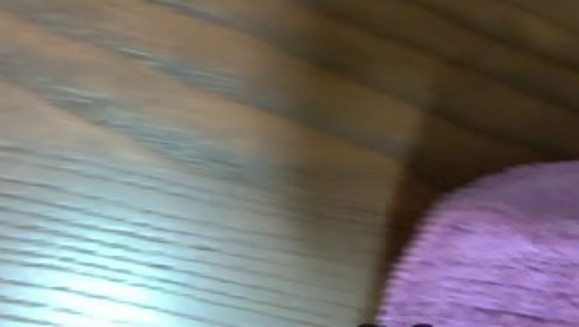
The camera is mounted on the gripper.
Can you tell how far point (28, 256) is from the camera?
a) 0.158 m
b) 0.227 m
Answer: a
What depth would a depth sensor at the camera report for point (442, 198)?
a) 0.100 m
b) 0.156 m
Answer: b
How much is the distance from point (147, 322) to point (179, 44)?
a) 0.135 m
b) 0.037 m
c) 0.071 m
Answer: c
Where along the depth axis is point (147, 322), counting from the camera?
a) 0.923 m
b) 0.160 m
c) 0.287 m
d) 0.515 m
Answer: b
Checking: how far is point (240, 232) from my camera right now?
a) 0.034 m
b) 0.157 m
c) 0.073 m
d) 0.016 m
Answer: b
